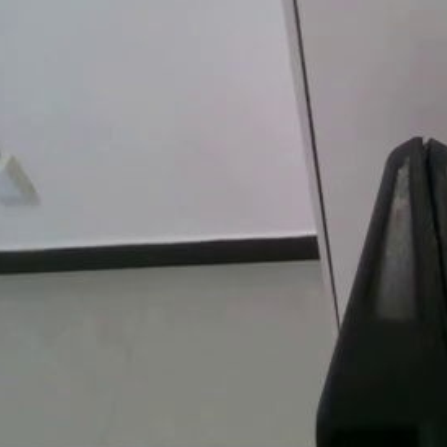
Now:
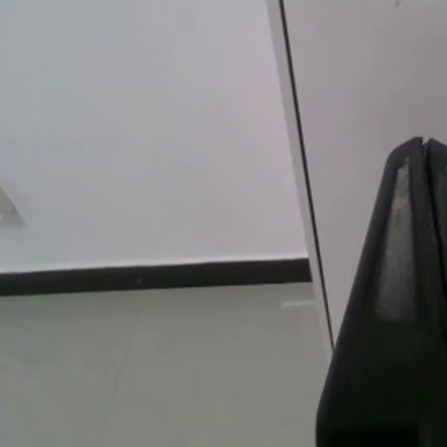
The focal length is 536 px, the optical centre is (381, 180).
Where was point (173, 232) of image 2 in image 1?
[183, 210]
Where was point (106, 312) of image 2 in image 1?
[119, 288]
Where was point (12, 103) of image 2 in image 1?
[32, 83]
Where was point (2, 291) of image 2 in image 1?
[19, 268]
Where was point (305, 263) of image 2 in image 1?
[314, 241]
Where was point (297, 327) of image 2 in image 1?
[302, 302]
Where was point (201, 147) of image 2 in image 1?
[211, 126]
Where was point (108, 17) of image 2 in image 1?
out of view
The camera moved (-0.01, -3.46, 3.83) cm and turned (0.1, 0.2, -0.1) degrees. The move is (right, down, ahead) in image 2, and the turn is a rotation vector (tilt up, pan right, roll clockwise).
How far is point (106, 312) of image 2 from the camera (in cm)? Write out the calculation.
In image 1: (119, 288)
Lens distortion: small
Without the rotation = (119, 288) rotated by (-0.1, -0.2, 0.1) degrees = (116, 289)
Disparity in y = 289 - 312 = -23 px
Pixels from centre = 289 - 180 = 109 px
Depth = (focal length * move down - pixels from centre * move ahead) / disparity = (536 * (-3.46) - 109 * 3.83) / (-23) = (-1854.56 - 417.47) / (-23) = -2272.03 / (-23) = 98.8 cm
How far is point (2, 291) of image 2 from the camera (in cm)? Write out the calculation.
In image 1: (19, 268)
Lens distortion: small
Without the rotation = (19, 268) rotated by (-0.1, -0.2, 0.1) degrees = (16, 269)
Disparity in y = 269 - 291 = -22 px
Pixels from centre = 269 - 180 = 89 px
Depth = (focal length * move down - pixels from centre * move ahead) / disparity = (536 * (-3.46) - 89 * 3.83) / (-22) = (-1854.56 - 340.87) / (-22) = -2195.43 / (-22) = 99.8 cm
